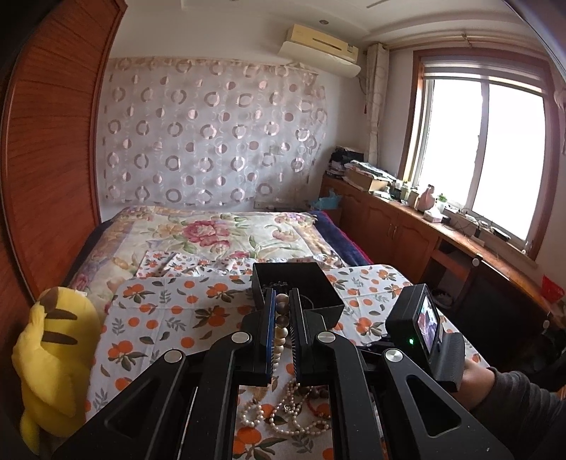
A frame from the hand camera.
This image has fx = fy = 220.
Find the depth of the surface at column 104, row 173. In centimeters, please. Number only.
149.1
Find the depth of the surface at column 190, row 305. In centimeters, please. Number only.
34.2
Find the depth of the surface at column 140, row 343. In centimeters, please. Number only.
24.6
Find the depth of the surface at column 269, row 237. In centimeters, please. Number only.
121.6
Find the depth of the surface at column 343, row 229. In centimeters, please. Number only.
209.2
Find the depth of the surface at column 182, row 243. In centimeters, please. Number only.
101.2
